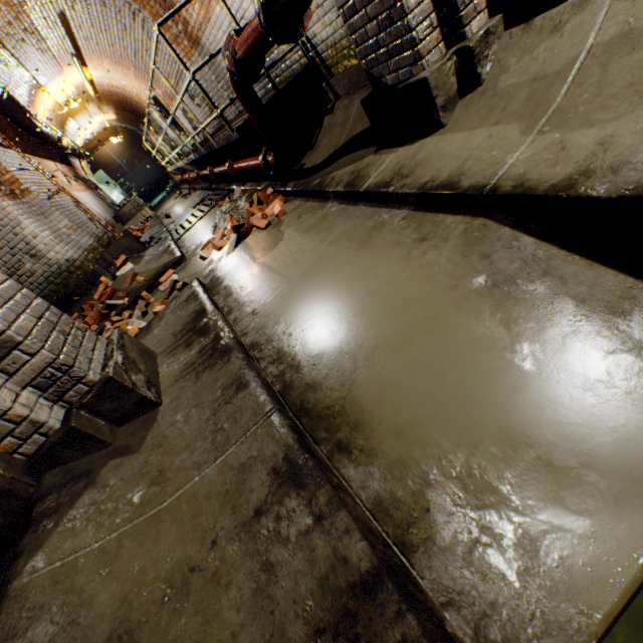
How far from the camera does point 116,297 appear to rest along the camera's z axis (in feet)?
19.1

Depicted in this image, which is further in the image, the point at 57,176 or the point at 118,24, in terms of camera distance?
the point at 57,176

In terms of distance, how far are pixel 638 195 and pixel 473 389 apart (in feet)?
3.29

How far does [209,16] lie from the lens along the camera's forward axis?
530cm

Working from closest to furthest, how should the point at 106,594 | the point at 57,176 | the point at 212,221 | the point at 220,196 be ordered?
the point at 106,594 < the point at 212,221 < the point at 220,196 < the point at 57,176

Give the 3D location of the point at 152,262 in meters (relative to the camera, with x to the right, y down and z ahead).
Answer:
(-3.26, -1.13, 6.19)

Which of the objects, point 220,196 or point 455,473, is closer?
point 455,473

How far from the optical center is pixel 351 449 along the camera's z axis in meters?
1.52

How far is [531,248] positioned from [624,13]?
53.8 inches

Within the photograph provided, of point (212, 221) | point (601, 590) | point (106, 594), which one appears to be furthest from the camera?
point (212, 221)

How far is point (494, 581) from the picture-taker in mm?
1079

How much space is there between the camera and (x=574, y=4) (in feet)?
6.35

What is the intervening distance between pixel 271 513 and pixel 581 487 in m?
1.12

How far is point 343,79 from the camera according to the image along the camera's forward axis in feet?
13.1

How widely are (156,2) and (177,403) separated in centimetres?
796

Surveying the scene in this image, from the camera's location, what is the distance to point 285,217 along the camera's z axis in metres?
3.97

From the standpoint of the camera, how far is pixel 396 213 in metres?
2.51

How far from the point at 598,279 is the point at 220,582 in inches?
78.5

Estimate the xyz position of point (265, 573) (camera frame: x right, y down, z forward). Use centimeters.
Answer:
(-20, 88, 113)

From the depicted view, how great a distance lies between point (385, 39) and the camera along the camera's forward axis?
247 centimetres

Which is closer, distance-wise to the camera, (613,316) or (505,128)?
(613,316)

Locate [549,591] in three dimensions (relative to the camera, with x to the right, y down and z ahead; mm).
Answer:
(718, 851, 1015)

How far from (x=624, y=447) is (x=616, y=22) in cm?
221
